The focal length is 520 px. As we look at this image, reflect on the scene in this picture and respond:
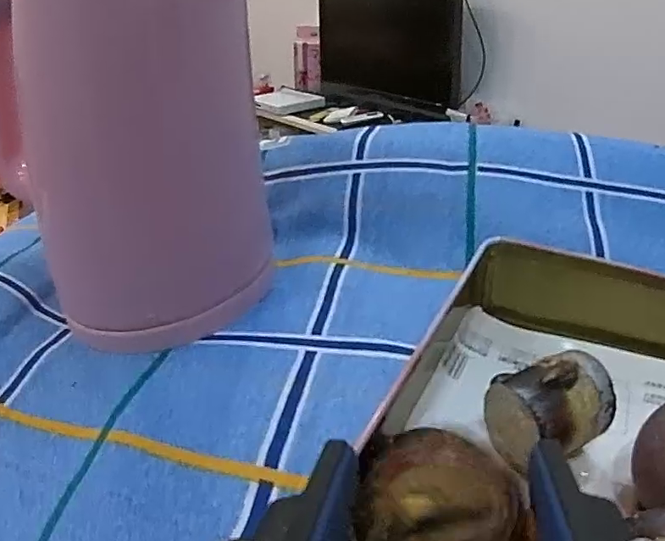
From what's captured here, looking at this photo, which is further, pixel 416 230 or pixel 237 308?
pixel 416 230

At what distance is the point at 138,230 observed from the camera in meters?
0.23

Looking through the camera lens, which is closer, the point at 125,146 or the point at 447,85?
the point at 125,146

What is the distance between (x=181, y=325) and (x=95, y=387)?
0.06 metres

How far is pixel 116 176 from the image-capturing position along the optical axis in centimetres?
21.9

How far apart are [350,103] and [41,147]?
194.8cm

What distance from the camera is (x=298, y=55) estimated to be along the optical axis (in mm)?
2312

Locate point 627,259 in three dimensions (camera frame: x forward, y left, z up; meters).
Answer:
(0.272, -0.173, 0.009)

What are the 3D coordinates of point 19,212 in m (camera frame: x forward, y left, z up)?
(1.426, 1.008, 0.205)

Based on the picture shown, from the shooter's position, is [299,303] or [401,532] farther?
[299,303]

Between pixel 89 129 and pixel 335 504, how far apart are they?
0.631ft

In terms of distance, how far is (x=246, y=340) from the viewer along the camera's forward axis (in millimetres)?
256

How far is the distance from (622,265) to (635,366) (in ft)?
0.16

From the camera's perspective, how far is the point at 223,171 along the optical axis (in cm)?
24.8

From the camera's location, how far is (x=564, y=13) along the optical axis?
131.6 cm

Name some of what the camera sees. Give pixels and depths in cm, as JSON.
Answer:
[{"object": "tin", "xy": [634, 287], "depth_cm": 20.7}, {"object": "brownish round fruit", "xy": [439, 521], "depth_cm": 9.0}]

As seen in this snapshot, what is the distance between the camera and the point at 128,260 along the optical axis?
0.778ft

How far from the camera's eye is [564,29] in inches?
52.60
